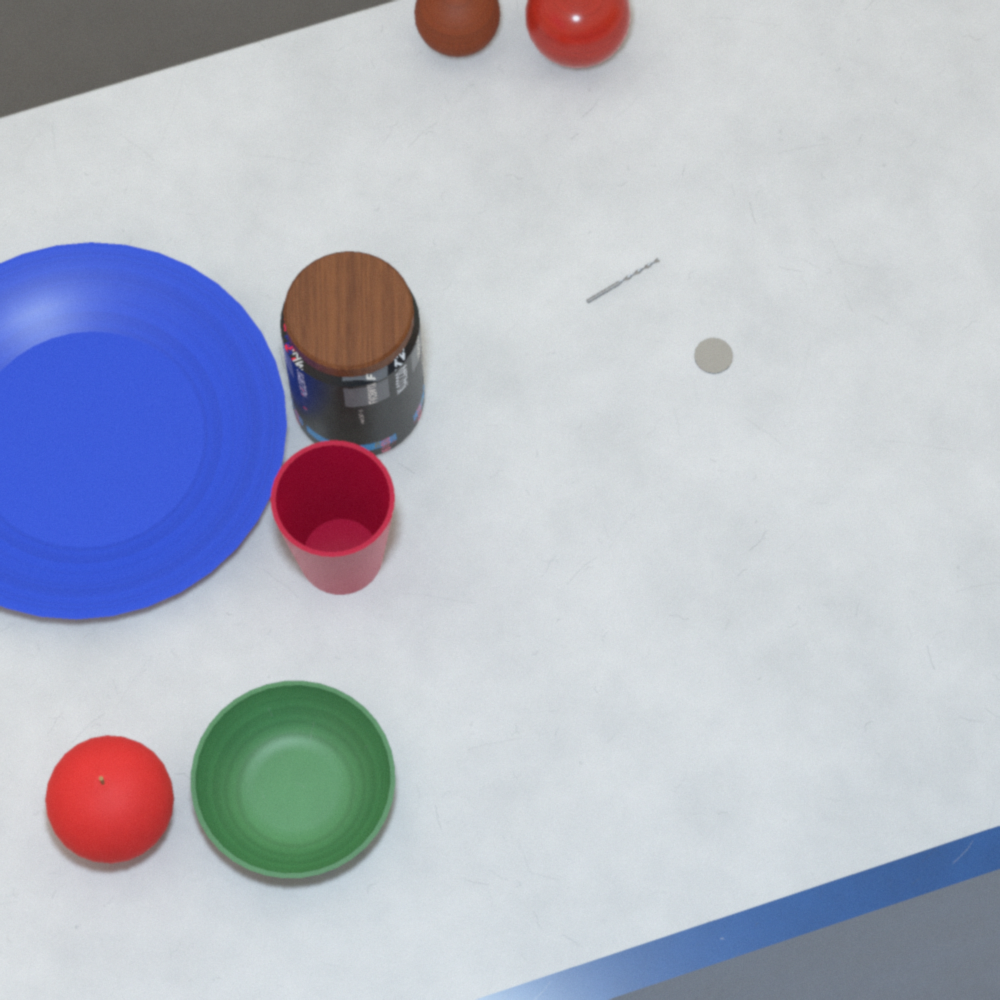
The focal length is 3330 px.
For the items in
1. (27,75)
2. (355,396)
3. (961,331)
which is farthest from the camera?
(27,75)

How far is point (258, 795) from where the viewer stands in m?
2.03

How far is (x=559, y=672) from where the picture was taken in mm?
2059

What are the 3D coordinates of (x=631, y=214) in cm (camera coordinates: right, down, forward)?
(8.6, -18.6, 217.0)

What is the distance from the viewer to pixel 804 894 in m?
1.58

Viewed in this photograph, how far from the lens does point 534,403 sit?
6.965 feet

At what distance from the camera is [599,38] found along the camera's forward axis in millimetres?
2160

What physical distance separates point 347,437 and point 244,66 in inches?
11.56

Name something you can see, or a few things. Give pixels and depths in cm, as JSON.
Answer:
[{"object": "cup", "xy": [335, 513], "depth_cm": 208.4}, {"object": "coin", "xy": [713, 355], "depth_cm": 213.2}]

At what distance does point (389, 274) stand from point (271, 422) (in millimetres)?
152

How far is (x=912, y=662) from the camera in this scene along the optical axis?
2061 mm

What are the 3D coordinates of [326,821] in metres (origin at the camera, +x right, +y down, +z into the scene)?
(-0.105, 0.195, 2.022)

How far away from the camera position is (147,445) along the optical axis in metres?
2.11

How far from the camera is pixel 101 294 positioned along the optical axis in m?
2.14

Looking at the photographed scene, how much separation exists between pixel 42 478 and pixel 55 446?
2.3 centimetres

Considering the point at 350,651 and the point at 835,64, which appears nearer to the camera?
the point at 350,651

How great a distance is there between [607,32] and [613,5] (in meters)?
0.02

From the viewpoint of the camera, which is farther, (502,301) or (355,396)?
(502,301)
